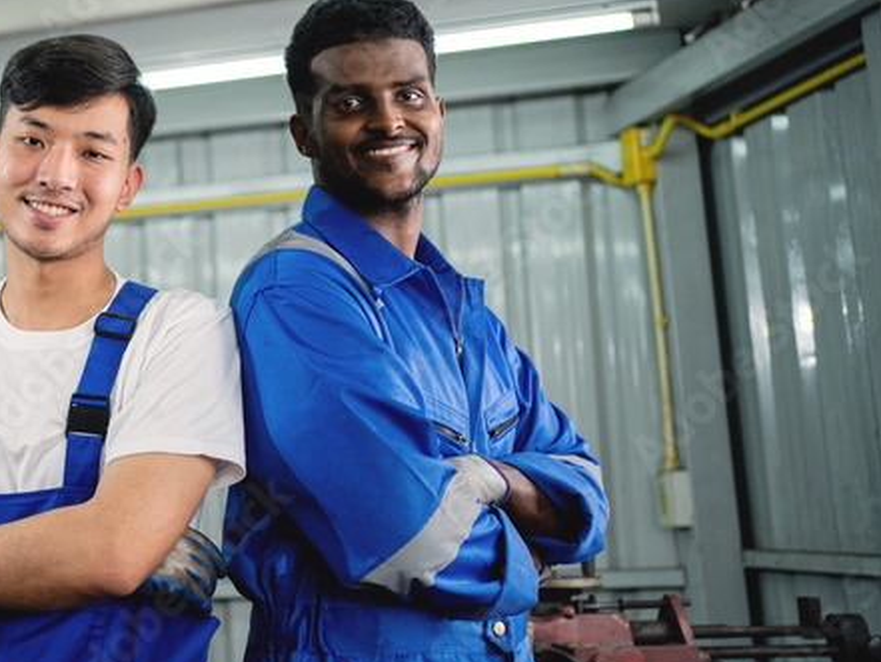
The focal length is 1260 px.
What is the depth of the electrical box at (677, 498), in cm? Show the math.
Endpoints: (674, 469), (678, 528)
Real span ≈ 26.5 cm
Apparent span = √((678 - 674)² + (528 - 469)²) = 59 px
Depth = focal length · real span / apparent span = 1260 · 26.5 / 59 = 565.9 cm
